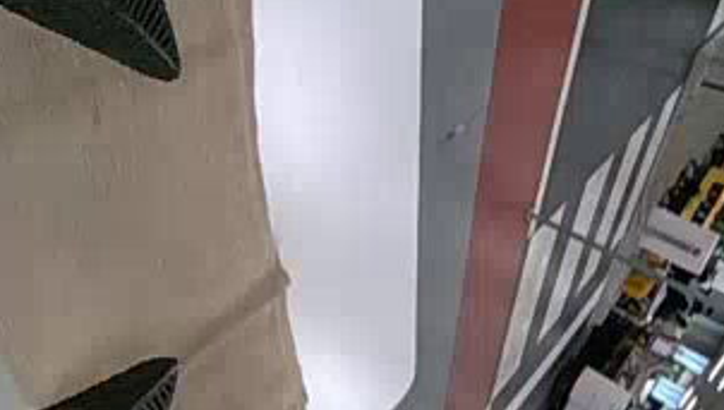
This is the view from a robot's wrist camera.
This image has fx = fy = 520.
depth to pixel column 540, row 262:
431.9 centimetres.
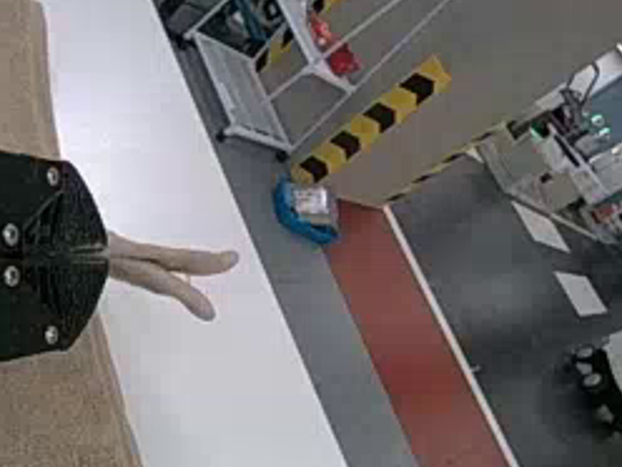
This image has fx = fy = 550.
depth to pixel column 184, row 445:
35.2 centimetres.
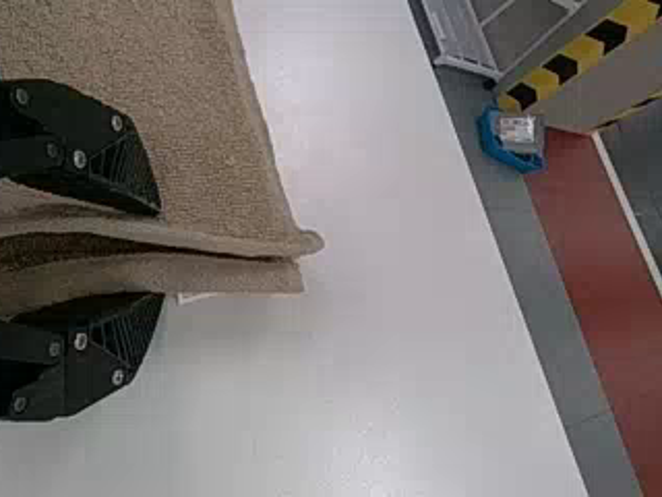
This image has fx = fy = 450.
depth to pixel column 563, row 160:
232.1 centimetres.
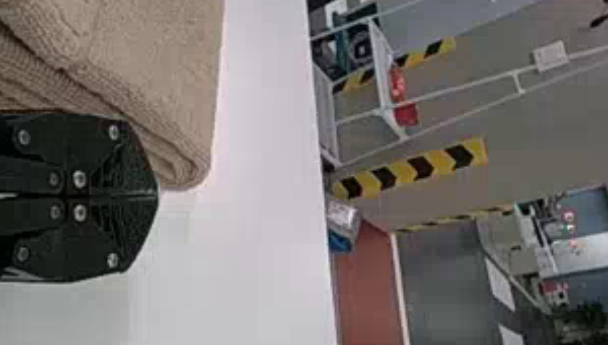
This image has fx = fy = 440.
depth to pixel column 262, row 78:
42.2 centimetres.
